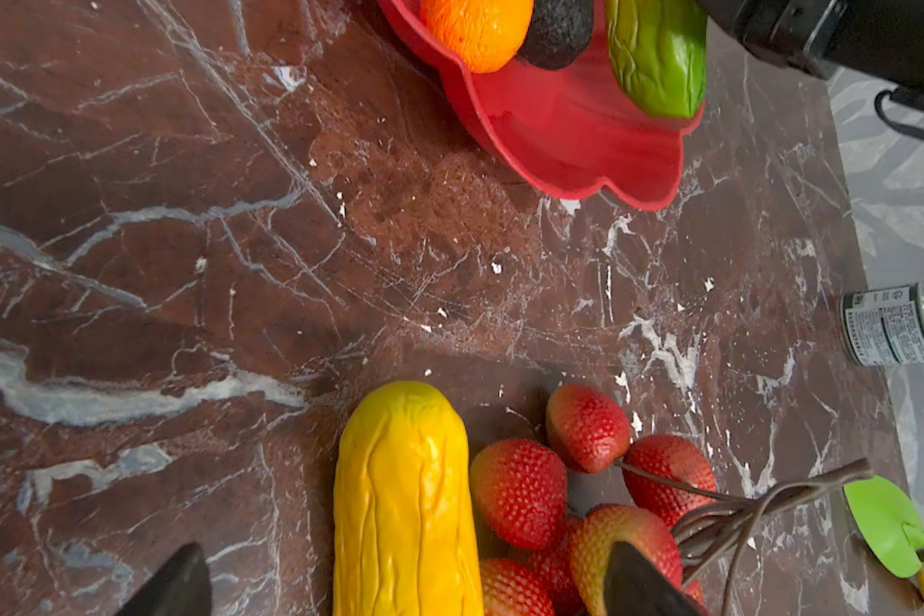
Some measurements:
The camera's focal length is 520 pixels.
**Question:** pointing line of jaws within 5 centimetres of the red-yellow strawberry located at 514,595
**Answer:** Nope.

**Question:** pointing line of jaws within 5 centimetres of the red flower-shaped fruit bowl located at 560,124
**Answer:** Nope.

**Question:** remaining end effector advance to the red flower-shaped fruit bowl (cm)?
**Answer:** Approximately 24.0 centimetres.

**Question:** Going 2.6 centimetres along the direction the fingers point: short of the red-yellow strawberry located at 514,595 still?
**Answer:** Yep.

